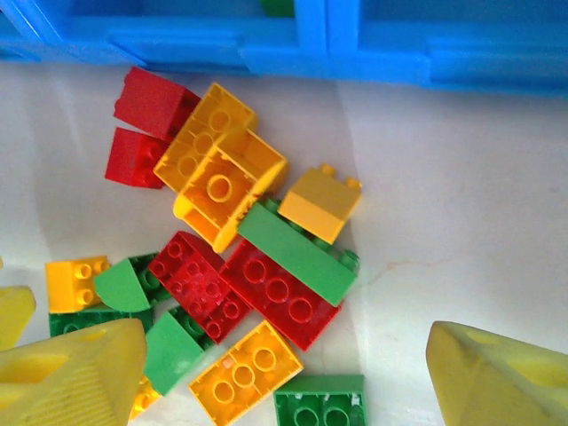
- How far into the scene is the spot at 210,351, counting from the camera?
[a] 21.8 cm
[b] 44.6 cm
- [a] 21.8 cm
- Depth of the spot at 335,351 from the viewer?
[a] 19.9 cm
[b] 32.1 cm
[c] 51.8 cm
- [a] 19.9 cm
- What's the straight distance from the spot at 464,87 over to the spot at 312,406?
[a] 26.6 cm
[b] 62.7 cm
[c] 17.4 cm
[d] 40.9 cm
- [c] 17.4 cm
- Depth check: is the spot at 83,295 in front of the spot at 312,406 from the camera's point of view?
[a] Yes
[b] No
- [b] No
